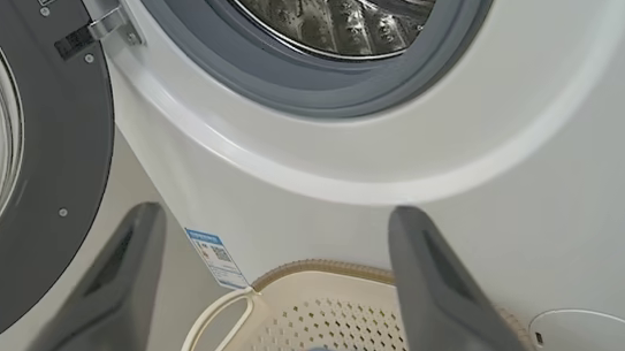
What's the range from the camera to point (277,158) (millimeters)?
541 millimeters
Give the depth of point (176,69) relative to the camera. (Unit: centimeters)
52.6 centimeters
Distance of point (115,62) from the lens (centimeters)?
53.8 centimeters
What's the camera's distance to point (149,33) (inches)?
20.2 inches
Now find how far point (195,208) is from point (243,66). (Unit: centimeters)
25.3 centimeters
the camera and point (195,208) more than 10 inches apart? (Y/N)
Y
